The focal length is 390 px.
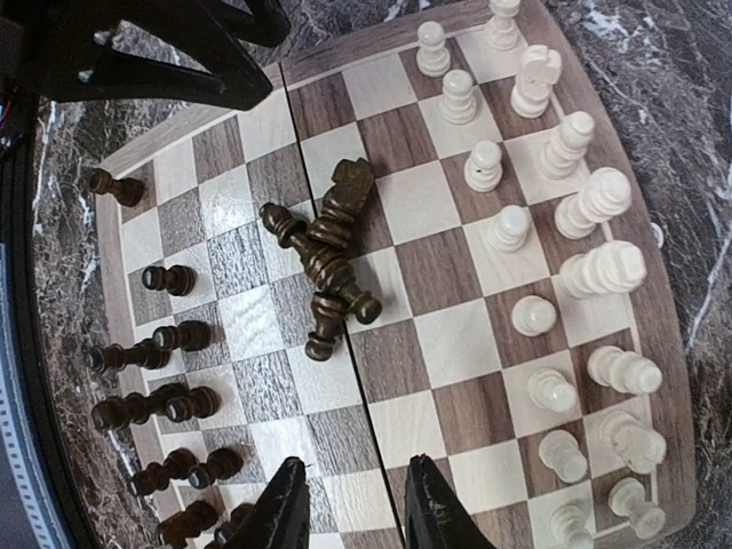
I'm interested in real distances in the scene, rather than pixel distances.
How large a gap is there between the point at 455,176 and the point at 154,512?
0.279 m

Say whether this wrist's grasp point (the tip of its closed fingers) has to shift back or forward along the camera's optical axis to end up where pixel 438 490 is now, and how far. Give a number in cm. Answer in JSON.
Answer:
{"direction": "back", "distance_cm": 2.0}

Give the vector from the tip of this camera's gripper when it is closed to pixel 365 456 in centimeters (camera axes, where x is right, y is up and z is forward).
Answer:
(0.4, -2.7, 6.4)

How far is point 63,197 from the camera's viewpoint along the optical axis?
25.6 centimetres

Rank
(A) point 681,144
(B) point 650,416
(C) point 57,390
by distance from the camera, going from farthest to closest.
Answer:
(C) point 57,390, (A) point 681,144, (B) point 650,416

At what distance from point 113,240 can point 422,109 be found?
0.187 metres

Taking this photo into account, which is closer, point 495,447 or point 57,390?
point 495,447

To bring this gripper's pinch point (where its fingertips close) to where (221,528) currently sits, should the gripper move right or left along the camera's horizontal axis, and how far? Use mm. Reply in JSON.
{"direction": "left", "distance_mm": 61}

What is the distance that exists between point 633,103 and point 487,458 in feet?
0.642

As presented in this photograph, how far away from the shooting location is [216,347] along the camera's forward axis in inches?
7.07

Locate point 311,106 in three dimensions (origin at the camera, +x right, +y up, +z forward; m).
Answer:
(-0.021, 0.082, 0.177)

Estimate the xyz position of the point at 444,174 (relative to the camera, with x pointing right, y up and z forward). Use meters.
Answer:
(0.038, 0.043, 0.160)

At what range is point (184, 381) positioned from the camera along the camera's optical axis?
0.601 ft

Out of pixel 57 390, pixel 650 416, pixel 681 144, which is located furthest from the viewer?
pixel 57 390

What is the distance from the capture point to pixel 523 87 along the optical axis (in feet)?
0.448

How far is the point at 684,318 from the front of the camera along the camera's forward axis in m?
0.149

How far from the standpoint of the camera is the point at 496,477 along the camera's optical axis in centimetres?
14.4

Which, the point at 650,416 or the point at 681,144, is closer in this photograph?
the point at 650,416

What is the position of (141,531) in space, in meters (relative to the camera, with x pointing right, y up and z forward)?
(-0.157, -0.187, 0.215)

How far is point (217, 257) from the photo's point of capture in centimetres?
18.3

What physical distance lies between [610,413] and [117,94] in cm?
22.6

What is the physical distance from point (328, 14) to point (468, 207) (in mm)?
160

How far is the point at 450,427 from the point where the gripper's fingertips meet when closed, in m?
0.070

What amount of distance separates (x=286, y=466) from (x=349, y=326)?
8.4 cm

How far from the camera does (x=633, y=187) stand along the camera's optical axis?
14.0 cm

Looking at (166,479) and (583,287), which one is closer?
(583,287)

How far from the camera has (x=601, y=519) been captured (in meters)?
0.130
